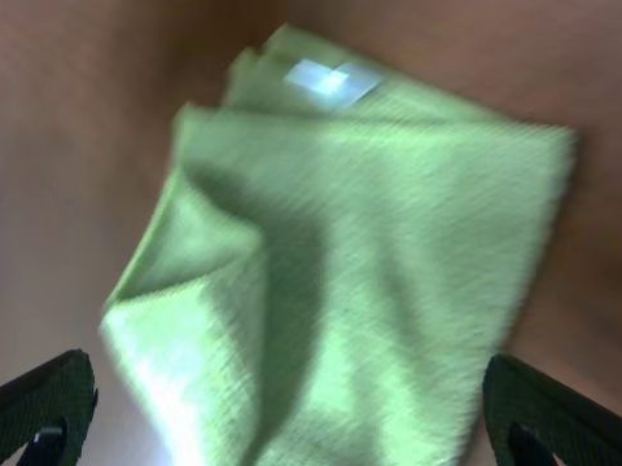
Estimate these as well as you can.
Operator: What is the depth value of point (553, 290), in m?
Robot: approx. 0.154 m
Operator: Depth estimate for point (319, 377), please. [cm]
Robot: approx. 17.2 cm
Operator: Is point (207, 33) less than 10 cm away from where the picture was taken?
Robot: no
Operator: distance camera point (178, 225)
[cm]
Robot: approx. 19.1 cm
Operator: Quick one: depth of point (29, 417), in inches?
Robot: approx. 2.7 in
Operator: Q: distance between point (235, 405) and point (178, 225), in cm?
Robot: approx. 8.5 cm
